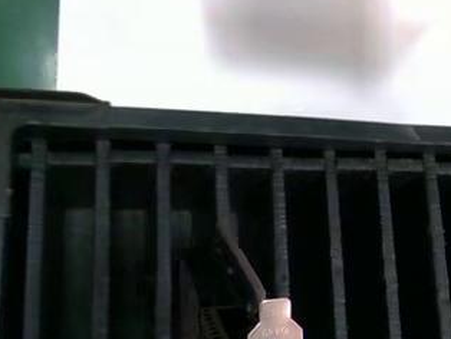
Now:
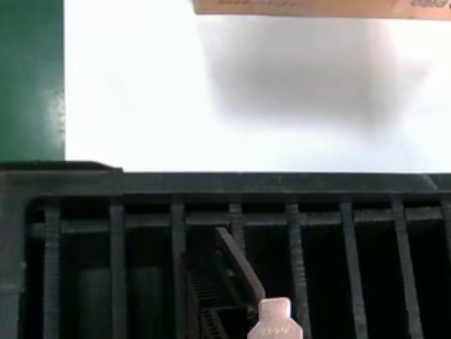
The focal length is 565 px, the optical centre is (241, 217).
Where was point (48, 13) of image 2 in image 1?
out of view
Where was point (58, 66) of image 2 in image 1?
[54, 14]
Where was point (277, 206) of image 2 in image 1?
[262, 149]
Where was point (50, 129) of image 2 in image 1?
[45, 78]
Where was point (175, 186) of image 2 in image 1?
[163, 118]
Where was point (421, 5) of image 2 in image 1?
out of view
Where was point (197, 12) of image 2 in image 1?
out of view
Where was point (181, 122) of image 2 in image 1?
[174, 66]
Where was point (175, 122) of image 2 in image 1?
[169, 65]
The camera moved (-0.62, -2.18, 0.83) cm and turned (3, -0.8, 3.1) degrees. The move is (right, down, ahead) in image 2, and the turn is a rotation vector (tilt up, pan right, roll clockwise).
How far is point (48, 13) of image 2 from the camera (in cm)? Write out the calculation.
Match in image 1: out of view, so can't triangulate
Depth ~ 127.6 cm
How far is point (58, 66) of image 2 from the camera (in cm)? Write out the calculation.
Match in image 1: (54, 14)
Lens distortion: small
Without the rotation = (54, 14) rotated by (-3, 0.8, -3.1) degrees = (56, 58)
Disparity in y = 58 - 66 = -8 px, too small to triangulate
Depth ~ 124.7 cm
